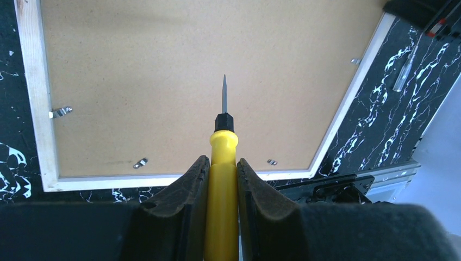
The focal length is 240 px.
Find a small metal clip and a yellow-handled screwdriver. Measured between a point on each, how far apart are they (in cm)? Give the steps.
Small metal clip: at (56, 113), depth ~ 26.5 cm
Yellow-handled screwdriver: at (221, 229), depth ~ 9.4 cm
Difference across the image ~ 20.1 cm
Depth difference = 26.5 - 9.4 = 17.1 cm
Total distance = sqrt(difference across the image**2 + depth difference**2) = sqrt(20.1**2 + 17.1**2) = 26.4 cm
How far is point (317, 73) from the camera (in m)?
0.361
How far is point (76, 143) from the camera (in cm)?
28.9
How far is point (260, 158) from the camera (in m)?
0.411
